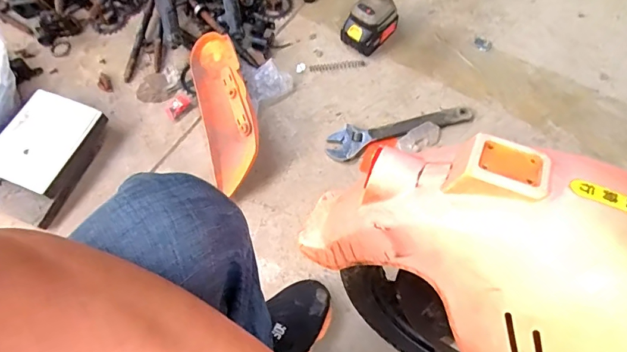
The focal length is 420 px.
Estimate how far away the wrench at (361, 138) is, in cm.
80.2
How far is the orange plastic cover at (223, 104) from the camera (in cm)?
81.6
